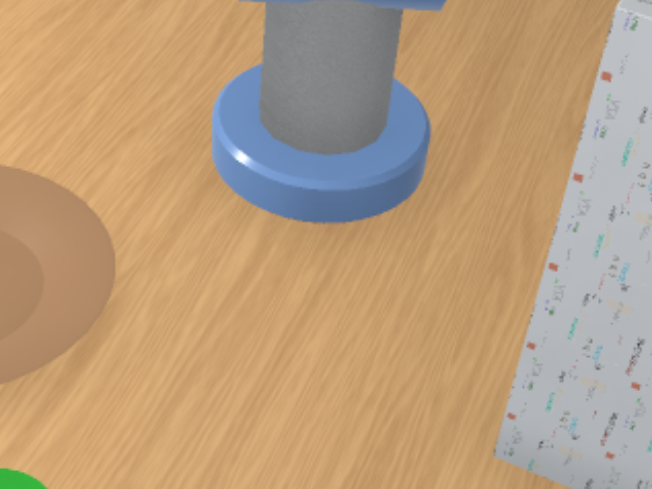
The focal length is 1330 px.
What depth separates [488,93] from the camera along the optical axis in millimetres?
971

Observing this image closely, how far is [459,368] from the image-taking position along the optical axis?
76.7 cm

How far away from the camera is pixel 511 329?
0.79m

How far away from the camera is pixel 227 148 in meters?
0.85

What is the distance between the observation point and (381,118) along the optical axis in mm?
853

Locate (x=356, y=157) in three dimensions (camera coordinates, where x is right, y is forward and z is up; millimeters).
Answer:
(20, 847, 55)

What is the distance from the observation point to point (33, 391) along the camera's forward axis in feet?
2.39

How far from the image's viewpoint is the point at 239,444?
712 mm

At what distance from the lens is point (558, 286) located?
0.63 metres

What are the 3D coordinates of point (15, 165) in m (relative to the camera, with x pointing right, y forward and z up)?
(-0.201, 0.866, 0.051)

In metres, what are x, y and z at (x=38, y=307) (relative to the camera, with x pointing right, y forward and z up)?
(-0.166, 0.768, -0.036)

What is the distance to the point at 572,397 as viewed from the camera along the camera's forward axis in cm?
66.7
